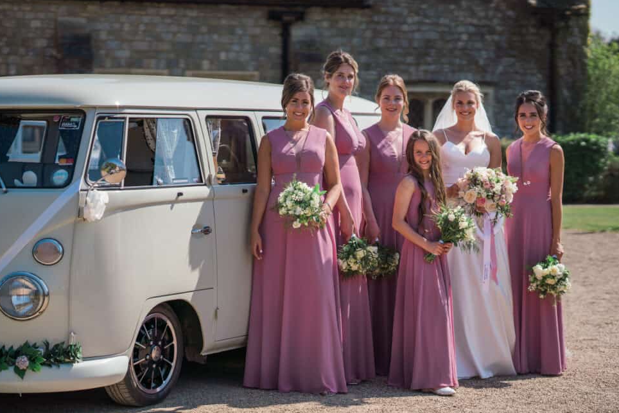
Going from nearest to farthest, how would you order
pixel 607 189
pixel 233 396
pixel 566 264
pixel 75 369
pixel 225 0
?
pixel 75 369
pixel 233 396
pixel 566 264
pixel 225 0
pixel 607 189

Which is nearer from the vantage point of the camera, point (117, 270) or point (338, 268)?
point (117, 270)

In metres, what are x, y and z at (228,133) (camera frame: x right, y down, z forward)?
(-0.62, -0.56, 6.80)

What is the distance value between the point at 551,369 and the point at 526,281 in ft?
2.52

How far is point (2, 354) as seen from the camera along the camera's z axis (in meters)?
5.47

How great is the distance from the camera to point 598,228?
59.0ft

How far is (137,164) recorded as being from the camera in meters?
5.93

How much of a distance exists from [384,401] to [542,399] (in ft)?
3.87

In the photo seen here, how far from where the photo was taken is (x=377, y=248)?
696 centimetres

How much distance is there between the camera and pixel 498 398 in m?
6.52

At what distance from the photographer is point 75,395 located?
6517 millimetres

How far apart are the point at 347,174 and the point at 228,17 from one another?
1416 cm

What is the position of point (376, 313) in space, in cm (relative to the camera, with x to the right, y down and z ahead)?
(56, 89, 740)

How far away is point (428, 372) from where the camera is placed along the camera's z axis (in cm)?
667

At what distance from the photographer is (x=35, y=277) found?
5.47m

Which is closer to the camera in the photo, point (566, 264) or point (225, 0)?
point (566, 264)

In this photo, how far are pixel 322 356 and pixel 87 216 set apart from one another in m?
2.09

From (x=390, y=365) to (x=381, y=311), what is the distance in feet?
1.83

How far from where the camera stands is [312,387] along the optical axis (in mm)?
6559

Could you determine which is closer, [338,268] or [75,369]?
[75,369]

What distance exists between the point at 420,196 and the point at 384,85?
42.0 inches

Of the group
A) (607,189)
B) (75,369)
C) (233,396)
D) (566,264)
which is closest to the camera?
(75,369)

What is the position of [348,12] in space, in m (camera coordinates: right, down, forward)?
(0.94, -4.60, 20.98)
